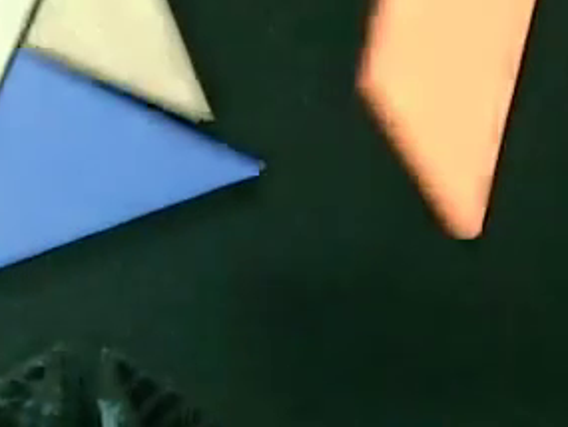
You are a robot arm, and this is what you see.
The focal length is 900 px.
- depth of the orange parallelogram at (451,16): 6.8 inches
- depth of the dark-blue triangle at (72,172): 6.2 inches
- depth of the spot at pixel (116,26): 6.2 inches
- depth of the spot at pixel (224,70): 6.6 inches
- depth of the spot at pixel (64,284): 6.6 inches
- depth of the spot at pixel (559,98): 7.1 inches
